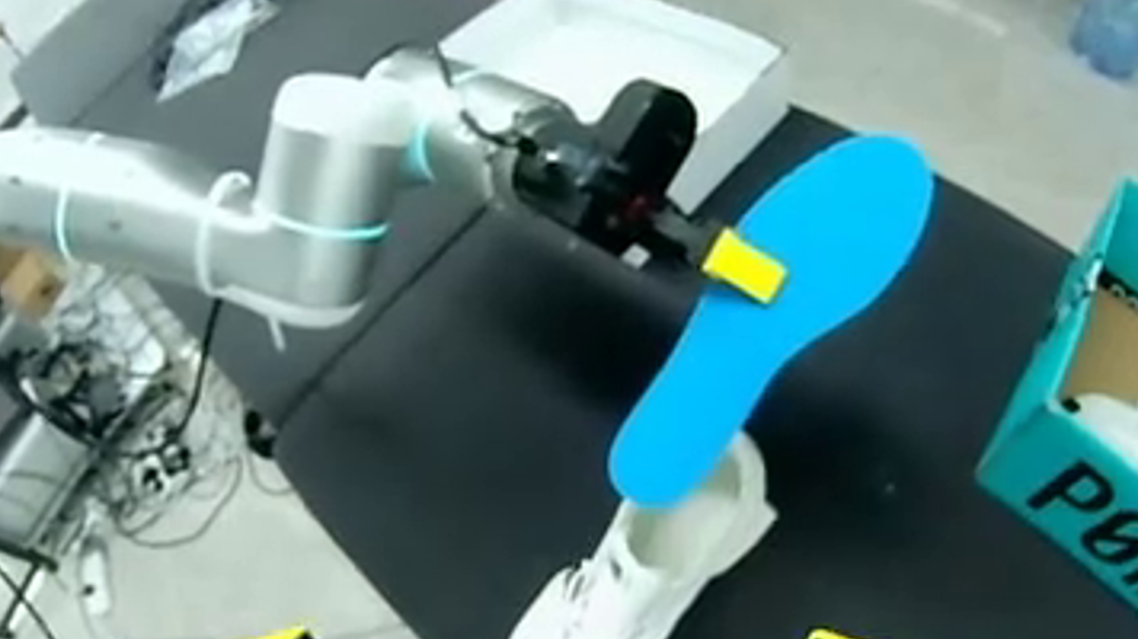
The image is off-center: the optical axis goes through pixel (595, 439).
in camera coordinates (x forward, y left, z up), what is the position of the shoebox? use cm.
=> [38.5, -45.3, -12.1]
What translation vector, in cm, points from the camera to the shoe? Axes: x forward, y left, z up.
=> [42.8, -2.8, -13.5]
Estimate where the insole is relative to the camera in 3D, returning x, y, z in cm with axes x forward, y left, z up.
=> [35.8, -11.0, 5.1]
